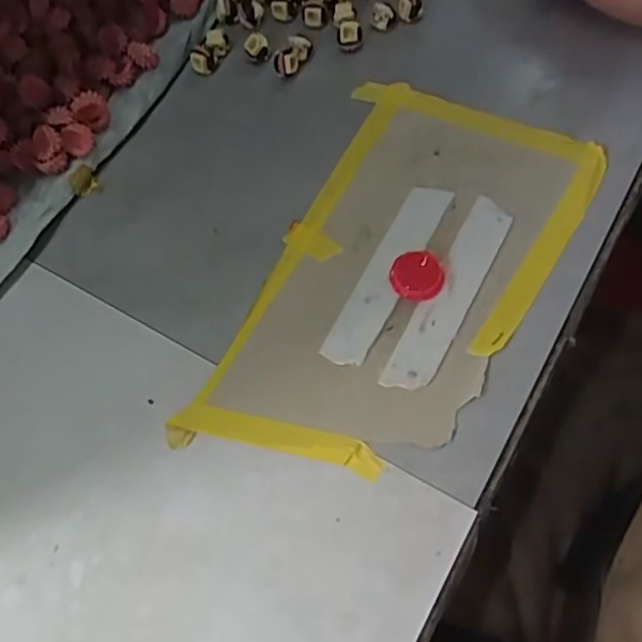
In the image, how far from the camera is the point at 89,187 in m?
0.389

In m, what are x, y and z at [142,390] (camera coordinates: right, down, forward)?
(-0.096, 0.037, 0.336)

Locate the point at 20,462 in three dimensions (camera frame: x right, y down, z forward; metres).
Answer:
(-0.156, 0.074, 0.325)

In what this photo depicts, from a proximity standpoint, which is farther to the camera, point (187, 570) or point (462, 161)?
point (462, 161)

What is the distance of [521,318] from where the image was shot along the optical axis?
32.4cm

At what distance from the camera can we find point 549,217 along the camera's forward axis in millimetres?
339

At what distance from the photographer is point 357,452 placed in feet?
1.010

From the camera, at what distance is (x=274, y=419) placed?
1.046 ft

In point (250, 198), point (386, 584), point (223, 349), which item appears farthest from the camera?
point (250, 198)

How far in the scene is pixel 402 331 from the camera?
326mm

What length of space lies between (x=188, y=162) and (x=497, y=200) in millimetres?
187

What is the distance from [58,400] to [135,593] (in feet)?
0.358

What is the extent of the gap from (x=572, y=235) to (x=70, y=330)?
0.283m

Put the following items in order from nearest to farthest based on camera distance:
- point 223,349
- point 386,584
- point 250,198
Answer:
1. point 386,584
2. point 223,349
3. point 250,198

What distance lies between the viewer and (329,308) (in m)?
0.341

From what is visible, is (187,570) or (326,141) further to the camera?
(326,141)

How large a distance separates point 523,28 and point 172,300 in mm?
278

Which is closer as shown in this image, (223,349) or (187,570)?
(187,570)

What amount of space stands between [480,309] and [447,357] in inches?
1.27

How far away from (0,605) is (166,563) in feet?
0.273

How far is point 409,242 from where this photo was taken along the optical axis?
0.342m

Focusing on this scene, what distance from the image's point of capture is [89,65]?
1.263 feet

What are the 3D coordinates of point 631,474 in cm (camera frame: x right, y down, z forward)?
(18.7, 9.2, 37.5)
